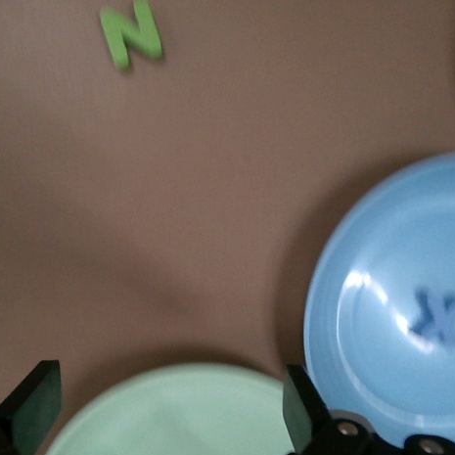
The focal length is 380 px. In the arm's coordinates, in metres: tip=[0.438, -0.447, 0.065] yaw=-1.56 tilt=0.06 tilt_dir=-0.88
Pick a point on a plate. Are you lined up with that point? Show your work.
Plate: at (405, 315)
Spot straight below the gripper: (174, 333)
Error right in the image ≈ 0.145 m
Error up in the image ≈ 0.007 m
Image right, in the arm's axes = (cos(yaw), sin(yaw)) = (cos(-1.56), sin(-1.56)) = (0.011, -1.000)
Image up, in the arm's axes = (-sin(yaw), cos(yaw)) = (1.000, 0.011)
Move = error right × image right + error up × image up = 0.145 × (0.011, -1.000) + 0.007 × (1.000, 0.011) = (0.009, -0.145) m
Target = tip + move = (0.438, -0.447) + (0.009, -0.145) = (0.447, -0.592) m
Length of the move = √(0.009² + (-0.145)²) = 0.145 m
Lined up (within 0.02 m)? 0.145 ≥ 0.02, so no
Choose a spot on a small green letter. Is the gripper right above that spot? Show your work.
Small green letter: at (120, 31)
Spot straight below the gripper: (174, 333)
Error right in the image ≈ -0.027 m
Error up in the image ≈ 0.179 m
Image right, in the arm's axes = (cos(yaw), sin(yaw)) = (cos(-1.56), sin(-1.56)) = (0.011, -1.000)
Image up, in the arm's axes = (-sin(yaw), cos(yaw)) = (1.000, 0.011)
Move = error right × image right + error up × image up = -0.027 × (0.011, -1.000) + 0.179 × (1.000, 0.011) = (0.179, 0.029) m
Target = tip + move = (0.438, -0.447) + (0.179, 0.029) = (0.617, -0.418) m
Length of the move = √(0.179² + 0.029²) = 0.181 m
Lined up (within 0.02 m)? 0.181 ≥ 0.02, so no
